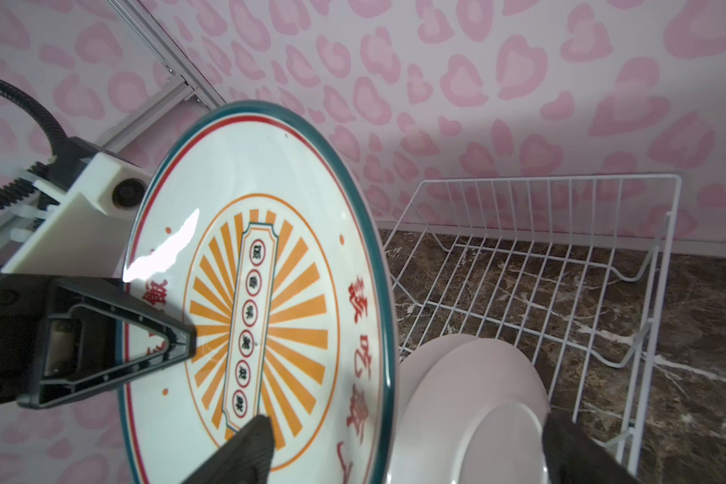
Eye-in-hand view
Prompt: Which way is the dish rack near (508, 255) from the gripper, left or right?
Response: Right.

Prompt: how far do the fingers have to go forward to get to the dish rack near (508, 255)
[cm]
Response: 36.2 centimeters.

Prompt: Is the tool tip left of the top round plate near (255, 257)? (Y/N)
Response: N.

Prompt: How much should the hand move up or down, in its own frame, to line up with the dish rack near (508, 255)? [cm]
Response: Down by 11.1 centimeters.

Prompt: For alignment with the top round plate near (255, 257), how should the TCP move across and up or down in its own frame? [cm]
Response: Left by 7.7 centimeters, up by 2.4 centimeters.

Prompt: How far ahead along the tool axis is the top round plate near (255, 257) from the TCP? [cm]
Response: 7.1 centimeters.

